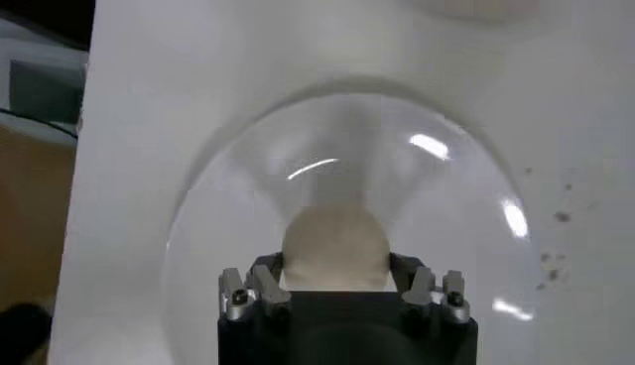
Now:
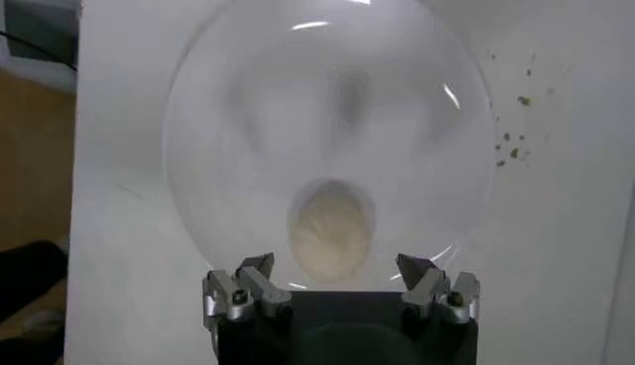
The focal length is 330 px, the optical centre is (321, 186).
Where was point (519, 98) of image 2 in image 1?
[557, 215]
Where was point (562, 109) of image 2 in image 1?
[604, 225]
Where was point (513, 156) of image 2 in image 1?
[553, 276]
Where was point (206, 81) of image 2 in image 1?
[215, 205]
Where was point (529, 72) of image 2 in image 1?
[568, 187]
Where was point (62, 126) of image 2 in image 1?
[58, 180]
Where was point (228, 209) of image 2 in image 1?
hidden
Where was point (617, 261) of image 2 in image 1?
out of view
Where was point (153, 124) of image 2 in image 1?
[152, 247]
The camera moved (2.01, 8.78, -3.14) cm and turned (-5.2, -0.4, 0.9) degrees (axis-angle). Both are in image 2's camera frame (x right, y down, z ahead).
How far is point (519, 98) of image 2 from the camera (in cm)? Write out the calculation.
Same point in image 1: (557, 215)
Lens distortion: small
Without the rotation = (557, 215) rotated by (5.2, 0.4, -0.9) degrees = (560, 181)
Shift in y = 181 - 98 = 83 px
Pixels from centre = 181 - 186 = -5 px
Depth = (focal length · move down - pixels from centre · move ahead) / shift = (330 · 8.78 - (-5) · (-3.14)) / 83 = (2897.4 - 15.7) / 83 = 2881.7 / 83 = 34.7 cm
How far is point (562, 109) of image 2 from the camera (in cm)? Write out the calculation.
Same point in image 1: (604, 225)
Lens distortion: small
Without the rotation = (604, 225) rotated by (5.2, 0.4, -0.9) degrees = (607, 191)
Shift in y = 191 - 109 = 82 px
Pixels from centre = 191 - 186 = 5 px
Depth = (focal length · move down - pixels from centre · move ahead) / shift = (330 · 8.78 - 5 · (-3.14)) / 82 = (2897.4 - (-15.7)) / 82 = 2913.1 / 82 = 35.5 cm
